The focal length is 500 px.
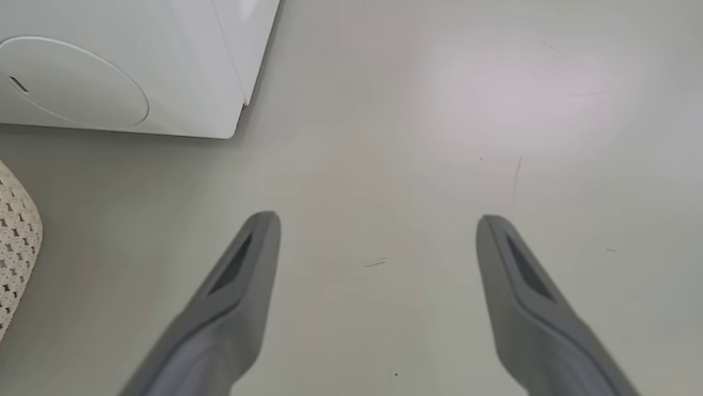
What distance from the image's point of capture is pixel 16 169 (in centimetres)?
41.7

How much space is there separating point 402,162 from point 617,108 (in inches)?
7.50

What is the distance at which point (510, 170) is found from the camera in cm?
39.0

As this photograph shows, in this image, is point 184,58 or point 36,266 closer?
point 184,58

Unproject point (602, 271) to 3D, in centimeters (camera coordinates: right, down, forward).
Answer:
(17.6, 5.2, 35.0)

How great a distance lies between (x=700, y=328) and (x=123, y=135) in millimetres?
463

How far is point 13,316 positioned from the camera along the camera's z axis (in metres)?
0.363

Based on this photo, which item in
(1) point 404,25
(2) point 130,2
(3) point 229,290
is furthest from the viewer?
(1) point 404,25

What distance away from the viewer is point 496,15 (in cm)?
47.0

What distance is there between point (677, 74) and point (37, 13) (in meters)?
0.497

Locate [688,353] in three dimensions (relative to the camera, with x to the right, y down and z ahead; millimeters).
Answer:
(217, 101, 321)

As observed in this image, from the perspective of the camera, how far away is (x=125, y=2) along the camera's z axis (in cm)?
27.3

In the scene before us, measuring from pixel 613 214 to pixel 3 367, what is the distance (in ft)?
1.464

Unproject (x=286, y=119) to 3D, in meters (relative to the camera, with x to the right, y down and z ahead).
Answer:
(-0.056, -0.068, 0.427)

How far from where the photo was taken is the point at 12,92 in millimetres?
367

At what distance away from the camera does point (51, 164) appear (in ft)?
1.374

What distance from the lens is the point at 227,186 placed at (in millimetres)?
401

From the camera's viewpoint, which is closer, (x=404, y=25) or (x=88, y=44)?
(x=88, y=44)

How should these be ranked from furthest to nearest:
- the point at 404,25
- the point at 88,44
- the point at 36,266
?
the point at 404,25 → the point at 36,266 → the point at 88,44

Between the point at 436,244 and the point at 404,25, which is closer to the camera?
the point at 436,244

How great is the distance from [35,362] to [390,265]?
9.95 inches

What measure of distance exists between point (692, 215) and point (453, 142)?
0.184 metres

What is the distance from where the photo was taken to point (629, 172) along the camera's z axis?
382 millimetres
